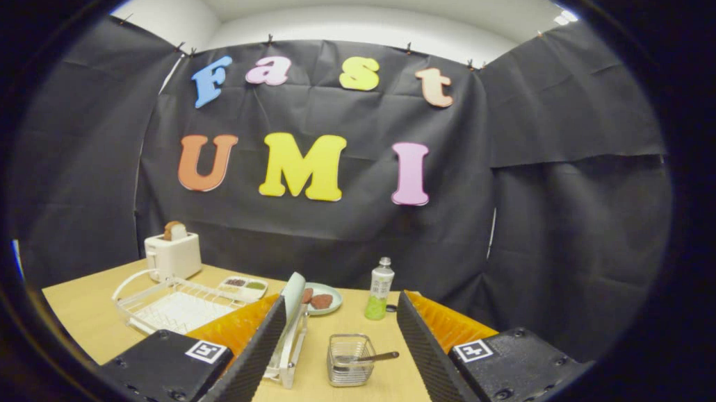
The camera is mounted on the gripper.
How much extra distance from the camera does point (368, 51) have compared with point (378, 337), in centimeters? No need to be exact. Digits only. Answer: 43
How much extra distance from the camera does point (498, 233) have compared with point (205, 335), in centimeters? No need to be exact. Digits only. Answer: 78
